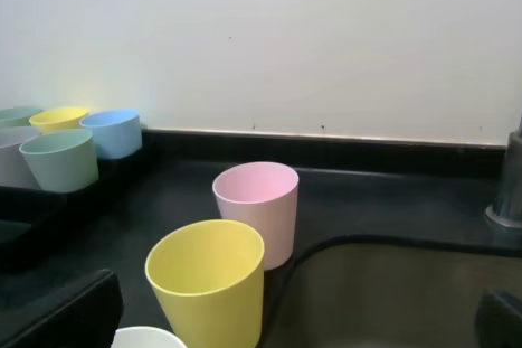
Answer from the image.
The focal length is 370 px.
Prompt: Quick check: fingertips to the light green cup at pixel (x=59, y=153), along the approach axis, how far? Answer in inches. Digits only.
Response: 11.4

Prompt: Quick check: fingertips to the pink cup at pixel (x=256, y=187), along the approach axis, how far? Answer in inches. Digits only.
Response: 9.3

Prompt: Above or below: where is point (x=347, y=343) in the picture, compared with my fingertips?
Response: below

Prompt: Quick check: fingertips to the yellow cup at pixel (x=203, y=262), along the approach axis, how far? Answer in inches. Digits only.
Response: 5.5

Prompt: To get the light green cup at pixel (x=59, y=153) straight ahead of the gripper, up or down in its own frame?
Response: down

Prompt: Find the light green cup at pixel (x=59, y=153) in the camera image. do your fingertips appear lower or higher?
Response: lower

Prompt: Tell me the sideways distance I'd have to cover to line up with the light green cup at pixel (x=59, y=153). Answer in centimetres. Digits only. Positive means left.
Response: 27.0

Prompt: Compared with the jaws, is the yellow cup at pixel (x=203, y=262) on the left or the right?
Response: left

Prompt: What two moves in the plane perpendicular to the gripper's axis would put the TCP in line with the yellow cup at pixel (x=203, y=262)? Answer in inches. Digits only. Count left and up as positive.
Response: 2.9, -4.6

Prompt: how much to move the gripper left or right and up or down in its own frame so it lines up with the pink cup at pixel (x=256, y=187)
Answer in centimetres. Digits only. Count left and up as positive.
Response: 4.5, -10.8

